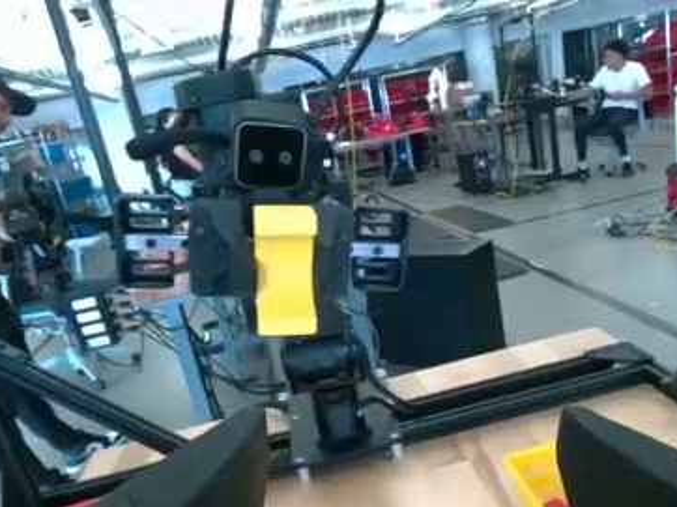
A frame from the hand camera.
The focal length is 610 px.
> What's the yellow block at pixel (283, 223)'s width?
2.8 centimeters or so.
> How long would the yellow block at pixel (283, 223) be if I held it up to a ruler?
close to 7.0 centimeters
